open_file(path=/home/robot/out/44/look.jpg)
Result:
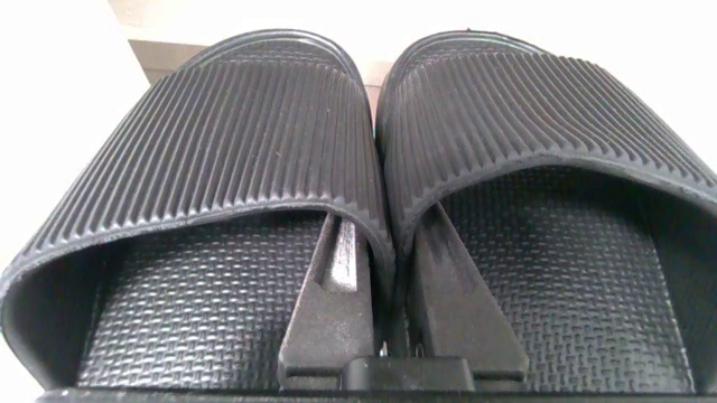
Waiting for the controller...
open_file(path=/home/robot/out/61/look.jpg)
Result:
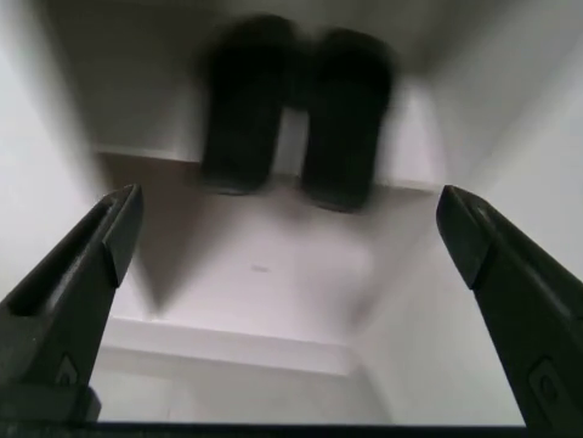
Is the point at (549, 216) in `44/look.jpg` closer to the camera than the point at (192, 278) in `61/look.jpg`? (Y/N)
Y.
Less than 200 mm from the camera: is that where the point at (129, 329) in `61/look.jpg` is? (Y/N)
N.
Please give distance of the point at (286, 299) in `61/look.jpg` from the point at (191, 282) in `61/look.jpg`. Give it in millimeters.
~108 mm.
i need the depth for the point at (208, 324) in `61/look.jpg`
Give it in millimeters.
~419 mm.
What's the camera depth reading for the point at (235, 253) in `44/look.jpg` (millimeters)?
~124 mm.
